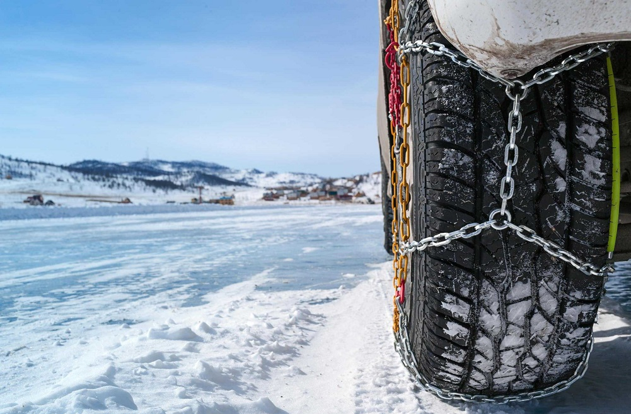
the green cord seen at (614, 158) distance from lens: 55.7 cm.
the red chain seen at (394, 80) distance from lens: 69.8 cm.
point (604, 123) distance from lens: 54.9 cm.
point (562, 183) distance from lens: 54.7 cm.
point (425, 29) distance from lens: 59.1 cm.
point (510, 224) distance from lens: 54.4 cm.
